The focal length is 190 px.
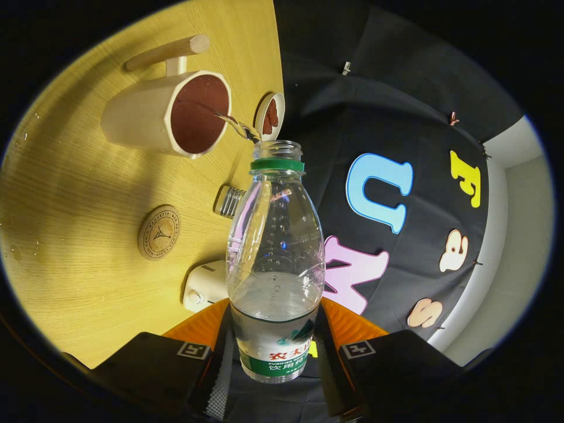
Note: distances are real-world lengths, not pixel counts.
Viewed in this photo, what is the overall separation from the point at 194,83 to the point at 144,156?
0.149 meters

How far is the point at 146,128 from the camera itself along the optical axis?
71 mm

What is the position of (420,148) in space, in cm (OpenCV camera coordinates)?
(66.1, -35.2, 69.2)

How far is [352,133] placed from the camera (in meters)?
0.712

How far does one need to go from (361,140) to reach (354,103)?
253 millimetres

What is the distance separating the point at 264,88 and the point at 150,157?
399mm

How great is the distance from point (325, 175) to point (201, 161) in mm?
490

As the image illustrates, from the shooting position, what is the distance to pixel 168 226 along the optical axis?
0.867 ft

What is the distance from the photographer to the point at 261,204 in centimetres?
9.7

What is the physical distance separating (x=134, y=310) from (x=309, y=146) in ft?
2.544

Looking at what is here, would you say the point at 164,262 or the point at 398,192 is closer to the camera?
the point at 164,262

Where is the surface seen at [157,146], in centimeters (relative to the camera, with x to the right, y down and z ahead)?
(-6.7, -4.1, 8.3)

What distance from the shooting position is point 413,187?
67.9cm

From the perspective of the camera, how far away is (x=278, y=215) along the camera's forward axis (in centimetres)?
9.5

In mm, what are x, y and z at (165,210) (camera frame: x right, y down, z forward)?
(-172, -3, 248)

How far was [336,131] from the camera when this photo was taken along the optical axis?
0.717m

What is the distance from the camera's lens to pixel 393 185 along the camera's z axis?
2.238ft

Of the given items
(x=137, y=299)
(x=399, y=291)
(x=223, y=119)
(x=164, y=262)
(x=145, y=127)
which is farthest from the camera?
(x=399, y=291)

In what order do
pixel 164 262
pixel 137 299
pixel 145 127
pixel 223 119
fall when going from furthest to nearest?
pixel 164 262 > pixel 137 299 > pixel 223 119 > pixel 145 127

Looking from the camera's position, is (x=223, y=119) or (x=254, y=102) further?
(x=254, y=102)

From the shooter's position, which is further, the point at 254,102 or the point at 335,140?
the point at 335,140

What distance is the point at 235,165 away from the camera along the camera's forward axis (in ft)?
1.534
